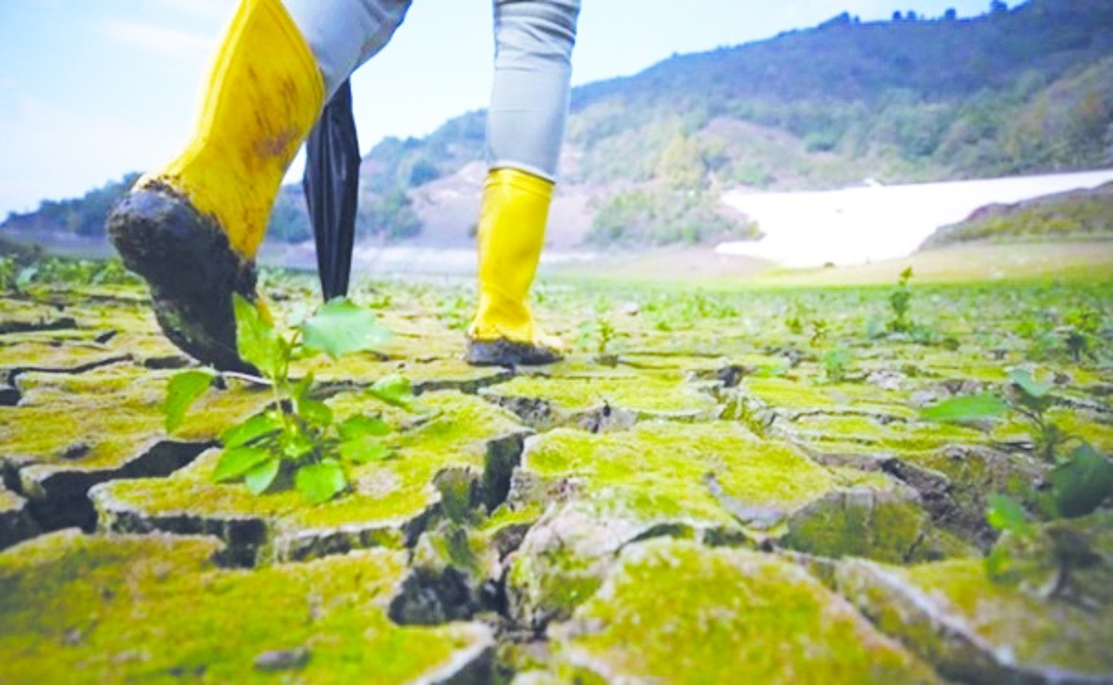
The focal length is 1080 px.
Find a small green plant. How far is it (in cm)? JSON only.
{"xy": [296, 404], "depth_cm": 91.7}
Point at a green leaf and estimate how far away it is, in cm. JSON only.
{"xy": [344, 329], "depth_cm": 87.5}
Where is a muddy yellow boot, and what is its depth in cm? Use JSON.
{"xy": [511, 272], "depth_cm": 149.2}
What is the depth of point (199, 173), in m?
1.08
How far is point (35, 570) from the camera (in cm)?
72.8
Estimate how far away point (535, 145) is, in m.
1.47
